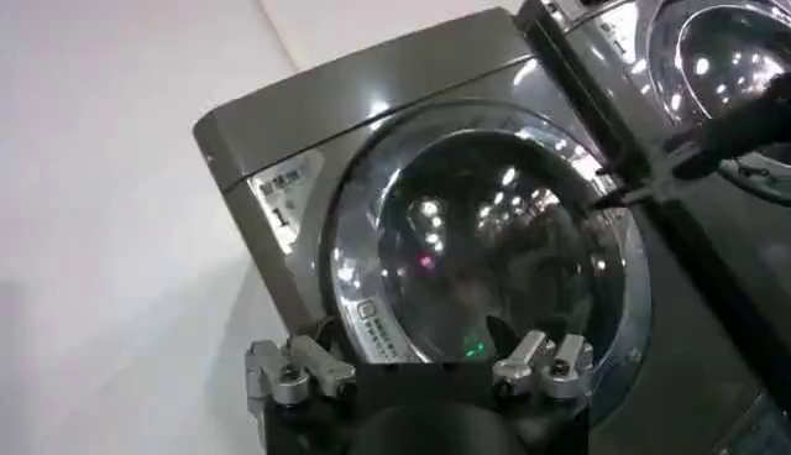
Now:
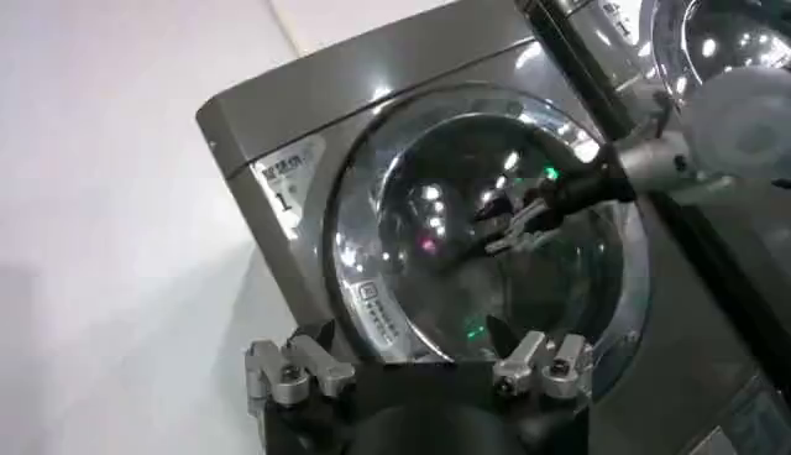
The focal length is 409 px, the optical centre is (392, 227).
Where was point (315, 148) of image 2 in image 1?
[313, 164]
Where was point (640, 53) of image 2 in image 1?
[634, 70]
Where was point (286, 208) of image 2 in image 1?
[283, 223]
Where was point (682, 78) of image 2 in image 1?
[677, 95]
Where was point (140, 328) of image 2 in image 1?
[132, 345]
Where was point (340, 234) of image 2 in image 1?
[338, 250]
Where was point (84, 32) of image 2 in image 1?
[83, 47]
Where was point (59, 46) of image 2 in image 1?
[58, 60]
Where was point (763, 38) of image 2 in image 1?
[754, 58]
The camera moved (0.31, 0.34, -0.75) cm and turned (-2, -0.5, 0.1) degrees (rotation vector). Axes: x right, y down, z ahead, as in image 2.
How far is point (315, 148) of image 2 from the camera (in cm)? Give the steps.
In image 1: (313, 164)
Lens distortion: small
Without the rotation = (313, 164) rotated by (2, 0.5, -0.1) degrees = (316, 150)
Shift in y = 150 - 148 = 2 px, too small to triangulate
Estimated depth ≈ 63.8 cm
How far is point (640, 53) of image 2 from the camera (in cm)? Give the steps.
In image 1: (634, 70)
Lens distortion: small
Without the rotation = (634, 70) rotated by (2, 0.5, -0.1) degrees = (642, 52)
Shift in x = 642 - 640 = 2 px, too small to triangulate
Estimated depth ≈ 82.4 cm
